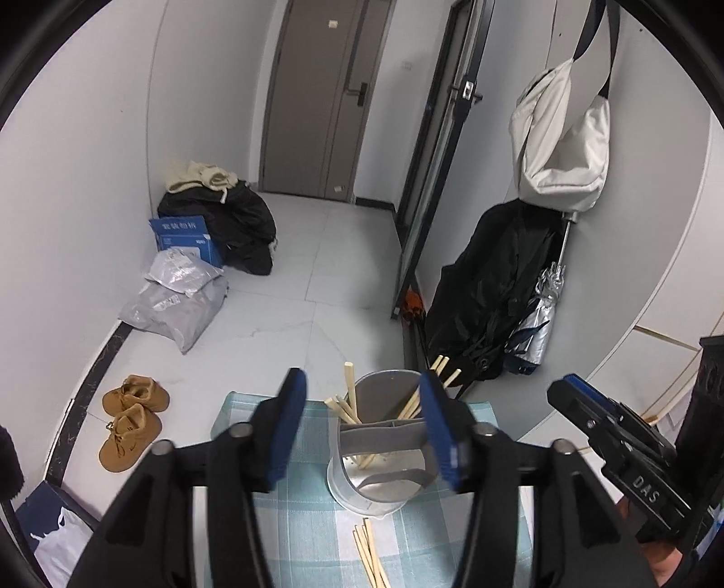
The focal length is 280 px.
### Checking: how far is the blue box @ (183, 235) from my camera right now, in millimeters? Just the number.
995

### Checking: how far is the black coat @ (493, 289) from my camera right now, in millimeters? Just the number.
466

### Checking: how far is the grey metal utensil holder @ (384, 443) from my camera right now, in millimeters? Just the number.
261

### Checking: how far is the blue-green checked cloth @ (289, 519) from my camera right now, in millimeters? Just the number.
263

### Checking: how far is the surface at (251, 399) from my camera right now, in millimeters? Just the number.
387

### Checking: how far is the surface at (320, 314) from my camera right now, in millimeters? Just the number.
1205

